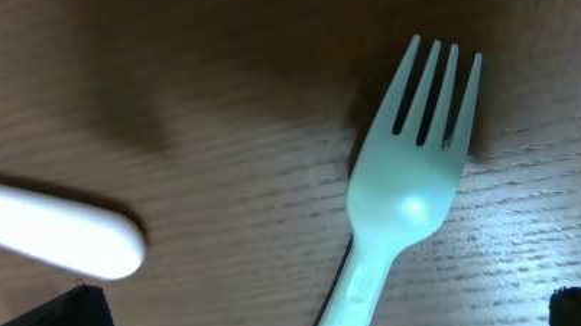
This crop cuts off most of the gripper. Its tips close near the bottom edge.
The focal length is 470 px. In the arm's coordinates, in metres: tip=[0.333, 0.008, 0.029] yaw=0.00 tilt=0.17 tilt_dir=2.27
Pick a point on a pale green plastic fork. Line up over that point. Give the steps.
Pale green plastic fork: pixel (402, 189)
Going straight down, the gripper lands at: (336, 220)
Gap right in the image ~ 0.017 m
Gap up in the image ~ 0.017 m
Image right, in the arm's axes = (cos(yaw), sin(yaw)) = (cos(0.00), sin(0.00)) = (1.000, 0.000)
Image up, in the arm's axes = (-sin(yaw), cos(yaw)) = (0.000, 1.000)
Move = gap right * image right + gap up * image up = 0.017 * (1.000, 0.000) + 0.017 * (0.000, 1.000) = (0.017, 0.017) m
New position = tip + move = (0.333, 0.008) + (0.017, 0.017) = (0.350, 0.025) m
Length of the move = sqrt(0.017**2 + 0.017**2) = 0.024 m
Lined up to begin with (within 0.02 m)? 0.024 >= 0.02, so no
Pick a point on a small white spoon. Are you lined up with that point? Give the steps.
Small white spoon: pixel (71, 234)
Going straight down, the gripper lands at: (336, 220)
Gap right in the image ~ -0.079 m
Gap up in the image ~ -0.008 m
Image right, in the arm's axes = (cos(yaw), sin(yaw)) = (cos(0.00), sin(0.00)) = (1.000, 0.000)
Image up, in the arm's axes = (-sin(yaw), cos(yaw)) = (0.000, 1.000)
Move = gap right * image right + gap up * image up = -0.079 * (1.000, 0.000) + (-0.008) * (0.000, 1.000) = (-0.079, -0.008) m
New position = tip + move = (0.333, 0.008) + (-0.079, -0.008) = (0.254, 0.000) m
Length of the move = sqrt((-0.079)**2 + (-0.008)**2) = 0.079 m
Lined up (within 0.02 m)? 0.079 >= 0.02, so no
